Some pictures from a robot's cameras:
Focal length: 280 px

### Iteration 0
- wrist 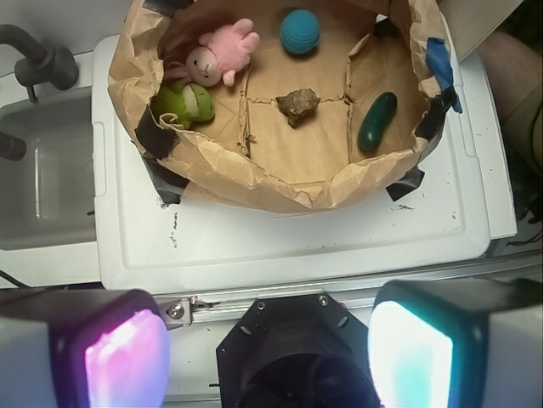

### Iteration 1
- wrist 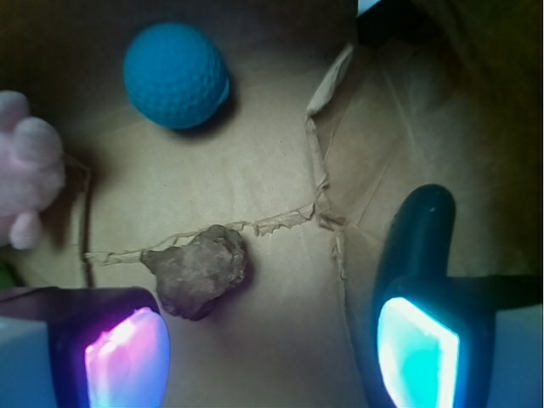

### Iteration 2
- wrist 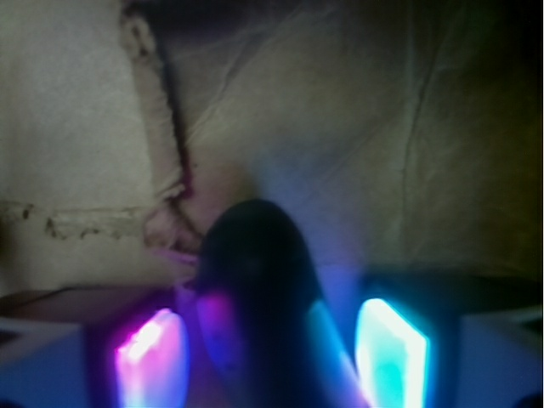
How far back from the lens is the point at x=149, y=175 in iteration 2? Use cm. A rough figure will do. 6 cm
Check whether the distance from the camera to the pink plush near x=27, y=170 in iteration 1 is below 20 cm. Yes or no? yes
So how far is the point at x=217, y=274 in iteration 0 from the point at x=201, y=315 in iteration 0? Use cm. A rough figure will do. 4 cm
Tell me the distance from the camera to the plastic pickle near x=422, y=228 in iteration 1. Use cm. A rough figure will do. 10 cm
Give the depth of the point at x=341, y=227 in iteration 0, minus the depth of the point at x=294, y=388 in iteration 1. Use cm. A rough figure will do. 18 cm
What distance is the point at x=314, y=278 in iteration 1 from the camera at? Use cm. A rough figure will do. 12 cm
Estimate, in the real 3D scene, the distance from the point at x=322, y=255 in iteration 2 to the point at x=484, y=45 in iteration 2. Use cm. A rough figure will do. 6 cm
